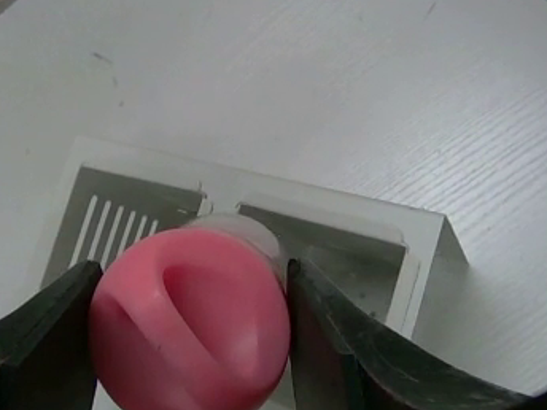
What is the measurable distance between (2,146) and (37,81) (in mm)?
62

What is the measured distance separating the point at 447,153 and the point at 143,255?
11.27 inches

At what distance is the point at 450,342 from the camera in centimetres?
35.6

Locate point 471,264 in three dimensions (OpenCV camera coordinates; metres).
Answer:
(0.110, 0.033, 0.363)

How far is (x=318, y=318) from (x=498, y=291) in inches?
10.86

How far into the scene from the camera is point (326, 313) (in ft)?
0.351

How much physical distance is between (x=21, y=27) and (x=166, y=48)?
157 millimetres

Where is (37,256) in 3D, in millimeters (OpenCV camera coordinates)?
(-118, 26, 306)

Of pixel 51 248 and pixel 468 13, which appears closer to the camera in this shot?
pixel 51 248

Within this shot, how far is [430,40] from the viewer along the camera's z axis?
40.2cm

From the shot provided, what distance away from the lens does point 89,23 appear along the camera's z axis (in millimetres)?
505

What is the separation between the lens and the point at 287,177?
412 mm

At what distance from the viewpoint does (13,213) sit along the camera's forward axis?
483 mm

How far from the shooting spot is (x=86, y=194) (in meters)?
0.312

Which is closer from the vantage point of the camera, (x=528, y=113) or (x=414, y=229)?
(x=414, y=229)

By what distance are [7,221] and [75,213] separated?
0.680 feet

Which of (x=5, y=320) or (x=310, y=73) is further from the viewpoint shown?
(x=310, y=73)

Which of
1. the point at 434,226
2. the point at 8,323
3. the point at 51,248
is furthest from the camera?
the point at 51,248

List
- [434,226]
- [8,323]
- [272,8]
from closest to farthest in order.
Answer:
1. [8,323]
2. [434,226]
3. [272,8]

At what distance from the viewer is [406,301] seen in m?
0.239

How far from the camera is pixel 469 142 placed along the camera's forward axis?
0.379 m

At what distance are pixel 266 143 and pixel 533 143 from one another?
16.2 cm

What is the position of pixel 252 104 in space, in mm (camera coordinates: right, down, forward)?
(-15, -70, 434)
